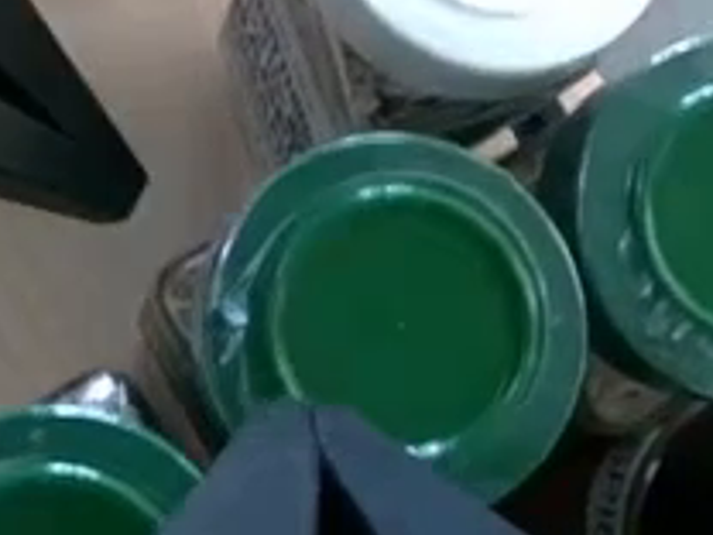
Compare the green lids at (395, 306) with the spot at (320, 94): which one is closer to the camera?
green lids at (395, 306)
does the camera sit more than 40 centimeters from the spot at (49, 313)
no
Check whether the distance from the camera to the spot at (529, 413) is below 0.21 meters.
yes
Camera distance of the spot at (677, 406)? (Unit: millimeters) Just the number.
160
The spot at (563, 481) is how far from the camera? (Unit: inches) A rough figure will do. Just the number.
7
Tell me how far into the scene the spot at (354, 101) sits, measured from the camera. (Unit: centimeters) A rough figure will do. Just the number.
16
